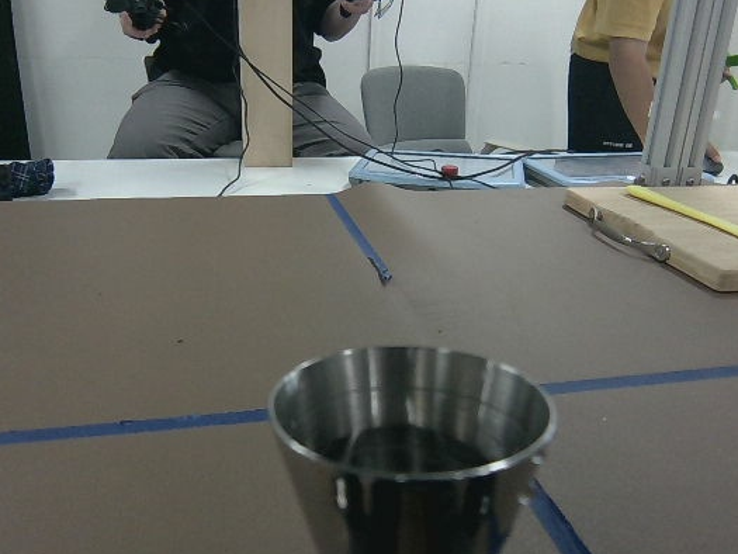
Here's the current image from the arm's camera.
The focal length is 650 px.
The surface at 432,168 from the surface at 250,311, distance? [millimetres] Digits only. 803
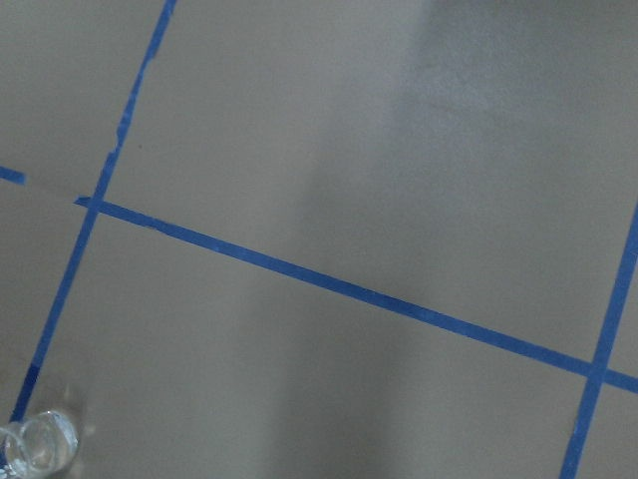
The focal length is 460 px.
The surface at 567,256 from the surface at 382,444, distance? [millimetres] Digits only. 189
